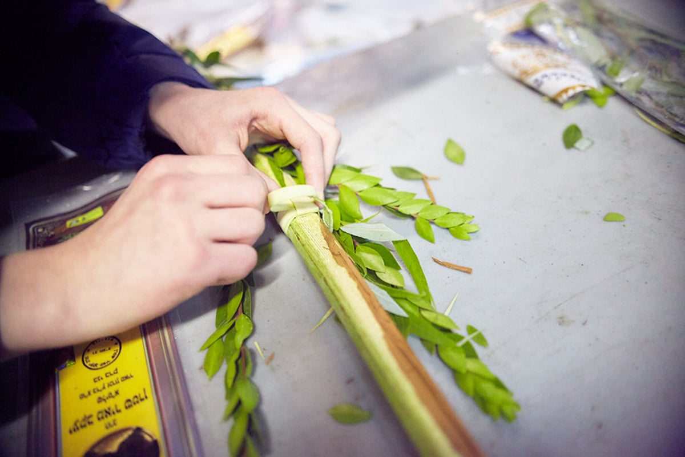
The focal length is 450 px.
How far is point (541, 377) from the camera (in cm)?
25.9
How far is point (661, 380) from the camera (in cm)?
25.9
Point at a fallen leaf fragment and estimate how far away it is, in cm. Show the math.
Pixel: (349, 413)
Endpoints: (328, 411), (370, 416)
Apparent size = √((370 − 328)² + (416 − 411)²) = 42 px
Physical size ≈ 2.4 cm
Distance from the camera = focal length × physical size / apparent size = 450 × 2.4 / 42 = 25.7 cm
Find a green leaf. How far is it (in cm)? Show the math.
Pixel: (372, 232)
Endpoints: (340, 226), (405, 237)
Apparent size = √((405 − 340)² + (237 − 226)²) = 66 px
Physical size ≈ 4.4 cm
Distance from the camera = focal length × physical size / apparent size = 450 × 4.4 / 66 = 30.0 cm
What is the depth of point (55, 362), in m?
0.274
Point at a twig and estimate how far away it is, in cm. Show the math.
Pixel: (453, 266)
Endpoints: (431, 258), (472, 271)
Apparent size = √((472 − 431)² + (271 − 258)²) = 43 px
Physical size ≈ 2.9 cm
Distance from the camera = focal length × physical size / apparent size = 450 × 2.9 / 43 = 30.3 cm
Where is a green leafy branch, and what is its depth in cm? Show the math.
Pixel: (390, 267)
Endpoints: (281, 144), (514, 417)
Apparent size = √((514 − 281)² + (417 − 144)²) = 359 px
Physical size ≈ 23.3 cm
Distance from the camera = focal length × physical size / apparent size = 450 × 23.3 / 359 = 29.2 cm
